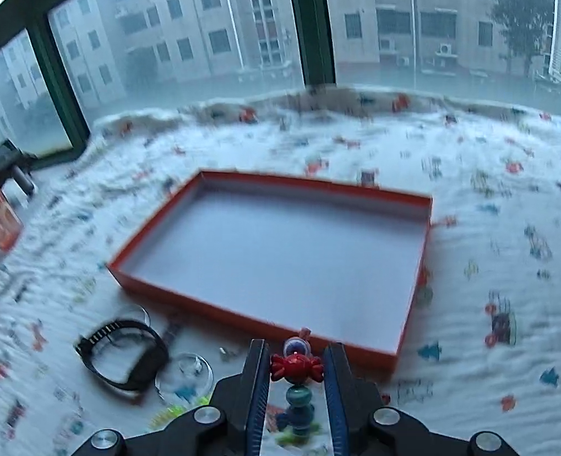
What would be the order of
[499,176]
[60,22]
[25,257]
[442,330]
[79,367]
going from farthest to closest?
[60,22] > [25,257] > [499,176] > [79,367] > [442,330]

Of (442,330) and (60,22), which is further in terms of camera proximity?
(60,22)

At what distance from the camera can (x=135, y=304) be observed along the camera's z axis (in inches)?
12.78

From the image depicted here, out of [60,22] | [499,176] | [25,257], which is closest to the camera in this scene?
[499,176]

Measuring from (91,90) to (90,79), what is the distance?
2.8 centimetres

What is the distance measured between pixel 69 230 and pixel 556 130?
0.833 metres

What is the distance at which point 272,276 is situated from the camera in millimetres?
320

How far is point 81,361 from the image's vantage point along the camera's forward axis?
0.907 ft

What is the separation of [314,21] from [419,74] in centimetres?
20.9

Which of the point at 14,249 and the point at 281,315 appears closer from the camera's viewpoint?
the point at 281,315

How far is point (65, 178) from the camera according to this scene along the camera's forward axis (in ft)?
2.005

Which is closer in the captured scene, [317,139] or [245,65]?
[317,139]

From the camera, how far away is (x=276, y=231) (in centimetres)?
37.1

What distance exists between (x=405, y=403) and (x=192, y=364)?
0.172 m

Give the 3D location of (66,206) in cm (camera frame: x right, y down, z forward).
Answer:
(-38.6, -4.7, 52.4)

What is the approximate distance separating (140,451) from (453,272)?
0.297m

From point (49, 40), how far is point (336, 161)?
73.8 cm

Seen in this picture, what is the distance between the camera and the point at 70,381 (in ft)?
0.845

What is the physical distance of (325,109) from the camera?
1.841ft

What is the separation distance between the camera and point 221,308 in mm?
264

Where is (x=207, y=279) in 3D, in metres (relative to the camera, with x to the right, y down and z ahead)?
(-0.073, 0.051, 0.333)

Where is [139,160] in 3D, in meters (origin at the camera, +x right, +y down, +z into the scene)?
(-0.260, -0.129, 0.582)

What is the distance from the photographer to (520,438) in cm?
15.6
